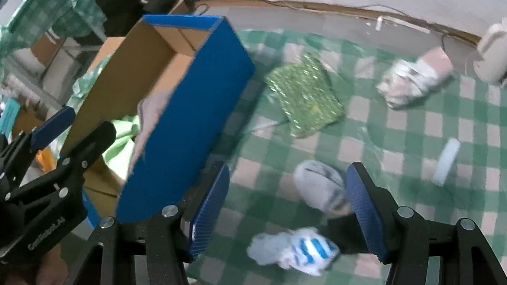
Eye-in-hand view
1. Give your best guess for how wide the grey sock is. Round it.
about 0.05 metres
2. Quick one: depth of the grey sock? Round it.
about 0.23 metres
